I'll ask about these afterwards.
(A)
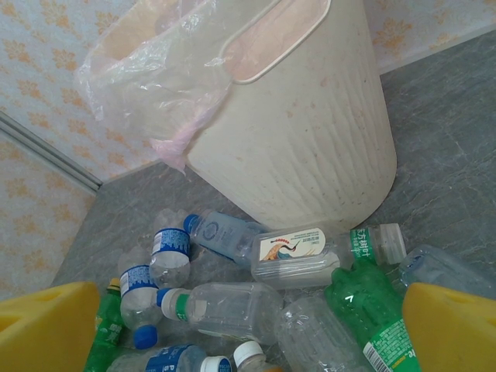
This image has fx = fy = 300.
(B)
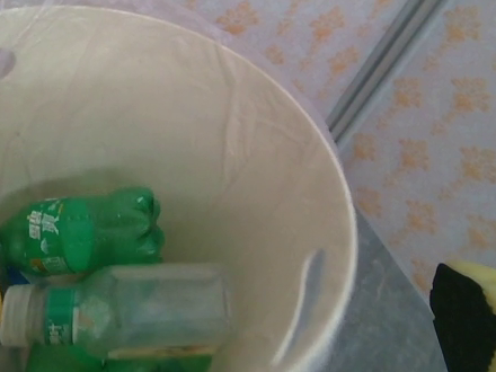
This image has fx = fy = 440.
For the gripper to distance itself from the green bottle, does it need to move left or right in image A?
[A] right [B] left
[B] left
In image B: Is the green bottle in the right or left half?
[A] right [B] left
[B] left
